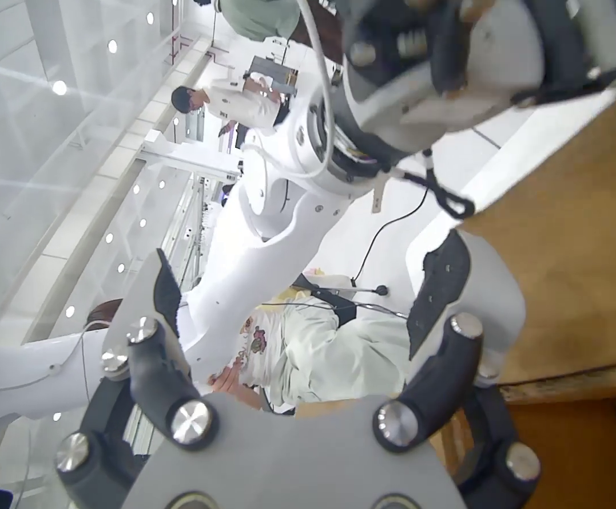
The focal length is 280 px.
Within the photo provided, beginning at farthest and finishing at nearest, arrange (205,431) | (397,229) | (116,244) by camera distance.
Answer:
(116,244)
(397,229)
(205,431)

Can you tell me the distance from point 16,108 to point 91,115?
1.234 meters

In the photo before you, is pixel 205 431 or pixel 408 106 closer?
pixel 205 431

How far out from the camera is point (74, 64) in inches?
141.81

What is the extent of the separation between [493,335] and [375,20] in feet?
0.312

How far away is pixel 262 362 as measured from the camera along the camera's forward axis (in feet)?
3.231

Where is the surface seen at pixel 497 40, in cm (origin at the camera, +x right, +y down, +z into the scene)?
(6.5, -7.2, 8.1)

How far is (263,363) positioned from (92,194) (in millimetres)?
5075

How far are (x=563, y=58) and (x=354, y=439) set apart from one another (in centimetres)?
14.2

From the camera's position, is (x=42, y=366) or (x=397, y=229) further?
(x=397, y=229)

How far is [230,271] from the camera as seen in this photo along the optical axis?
0.819 ft

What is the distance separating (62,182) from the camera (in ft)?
13.313

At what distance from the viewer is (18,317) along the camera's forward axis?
334.3 cm

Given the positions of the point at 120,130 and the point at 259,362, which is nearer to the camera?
the point at 259,362

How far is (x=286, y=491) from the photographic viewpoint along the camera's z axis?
51 millimetres

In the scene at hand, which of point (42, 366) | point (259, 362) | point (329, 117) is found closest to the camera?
point (329, 117)

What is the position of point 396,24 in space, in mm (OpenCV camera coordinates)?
(25, -64, 69)

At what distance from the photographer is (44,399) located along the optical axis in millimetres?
286

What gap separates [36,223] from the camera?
3.816 meters

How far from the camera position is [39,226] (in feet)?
12.696

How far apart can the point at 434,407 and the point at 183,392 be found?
0.195 feet

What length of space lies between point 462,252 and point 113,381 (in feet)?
0.370

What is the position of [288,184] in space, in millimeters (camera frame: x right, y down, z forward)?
(-16, -52, 199)
